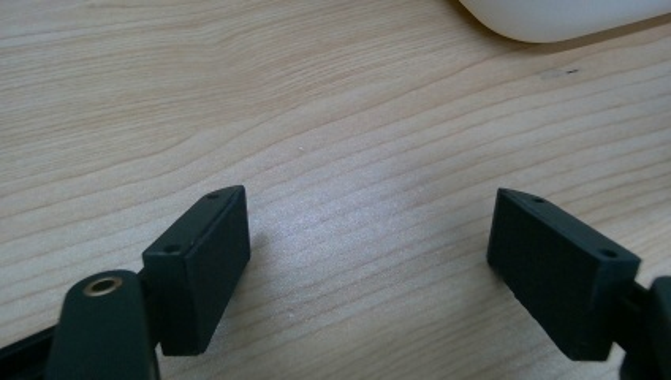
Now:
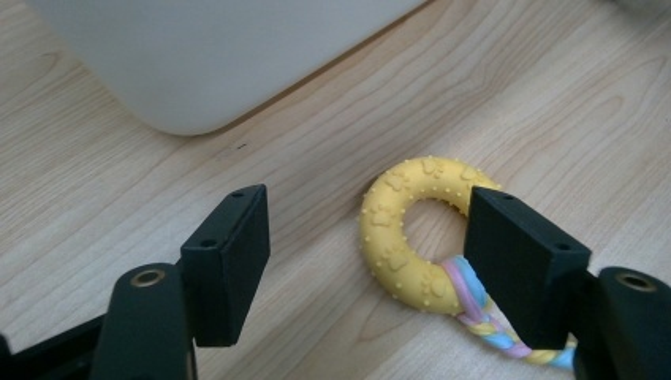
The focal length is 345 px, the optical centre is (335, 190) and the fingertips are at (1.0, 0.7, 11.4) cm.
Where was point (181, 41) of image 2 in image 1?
out of view
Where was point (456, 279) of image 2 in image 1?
out of view
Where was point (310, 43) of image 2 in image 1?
out of view
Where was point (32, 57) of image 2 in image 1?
out of view
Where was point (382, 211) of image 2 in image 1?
out of view
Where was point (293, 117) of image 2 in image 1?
[637, 58]
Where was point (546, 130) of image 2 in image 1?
out of view
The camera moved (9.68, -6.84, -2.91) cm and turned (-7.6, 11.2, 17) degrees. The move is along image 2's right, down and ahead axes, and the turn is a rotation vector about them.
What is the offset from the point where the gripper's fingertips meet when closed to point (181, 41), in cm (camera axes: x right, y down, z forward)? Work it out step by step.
Match in image 1: out of view, so can't triangulate
Estimated depth ≈ 12.5 cm
Right of the camera = (x − centre x) × depth ÷ focal length = (181 − 335) × 12.5 ÷ 345 = -5.6 cm
Down from the camera = (y − centre y) × depth ÷ focal length = (41 − 190) × 12.5 ÷ 345 = -5.4 cm
Offset = (right, down, depth) − fingertips = (-5.6, -5.4, 12.5) − (1.0, 0.7, 11.4) = (-6.6, -6.1, 1.1) cm
Between the fingers? no
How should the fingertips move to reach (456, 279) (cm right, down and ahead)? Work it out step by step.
Match in image 1: out of view, so can't triangulate
Estimated depth ≈ 13.2 cm
Right of the camera = (x − centre x) × depth ÷ focal length = (456 − 335) × 13.2 ÷ 345 = 4.6 cm
Down from the camera = (y − centre y) × depth ÷ focal length = (279 − 190) × 13.2 ÷ 345 = 3.4 cm
Offset = (right, down, depth) − fingertips = (4.6, 3.4, 13.2) − (1.0, 0.7, 11.4) = (3.6, 2.7, 1.8) cm
Between the fingers? no
